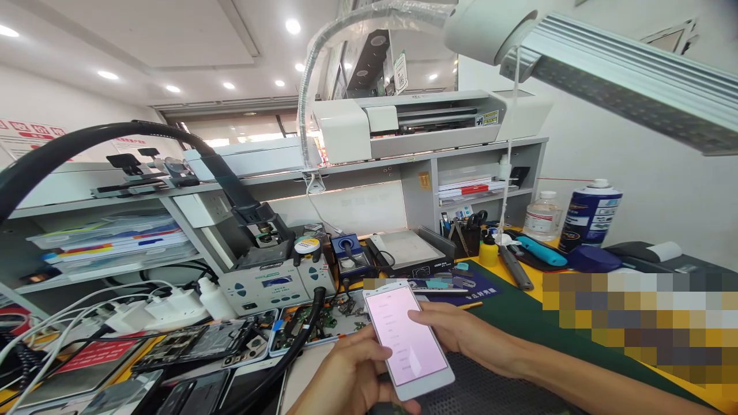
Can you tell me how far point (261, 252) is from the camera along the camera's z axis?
377 millimetres

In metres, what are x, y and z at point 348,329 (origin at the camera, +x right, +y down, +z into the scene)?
(-0.032, 0.280, 0.319)

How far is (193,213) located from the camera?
1.149 ft

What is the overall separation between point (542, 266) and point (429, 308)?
34.4 centimetres

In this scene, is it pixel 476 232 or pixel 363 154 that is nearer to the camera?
pixel 363 154

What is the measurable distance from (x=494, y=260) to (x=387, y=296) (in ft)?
1.045

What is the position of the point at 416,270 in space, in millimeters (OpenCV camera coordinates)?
(110, 185, 406)

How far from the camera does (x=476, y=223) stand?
42.7 centimetres

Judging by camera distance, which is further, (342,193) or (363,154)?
(342,193)

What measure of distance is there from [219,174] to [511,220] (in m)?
0.797

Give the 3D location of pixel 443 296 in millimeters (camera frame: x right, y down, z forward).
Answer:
(150, 230, 359)

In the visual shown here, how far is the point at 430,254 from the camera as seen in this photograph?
1.383 ft

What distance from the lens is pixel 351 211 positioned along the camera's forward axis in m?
0.617

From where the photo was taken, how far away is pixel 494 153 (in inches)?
21.16

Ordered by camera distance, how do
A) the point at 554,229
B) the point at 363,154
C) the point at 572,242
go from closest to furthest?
the point at 363,154, the point at 572,242, the point at 554,229

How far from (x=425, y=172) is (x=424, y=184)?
40 millimetres

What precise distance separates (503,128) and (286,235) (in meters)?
0.576

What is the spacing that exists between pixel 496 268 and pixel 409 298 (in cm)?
28.8

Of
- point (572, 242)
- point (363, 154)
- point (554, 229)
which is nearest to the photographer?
point (363, 154)

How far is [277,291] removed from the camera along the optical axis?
0.351 metres

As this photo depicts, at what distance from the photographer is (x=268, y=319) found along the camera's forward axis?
1.137 ft

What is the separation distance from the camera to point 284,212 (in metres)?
0.578

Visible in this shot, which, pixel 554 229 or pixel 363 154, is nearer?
pixel 363 154
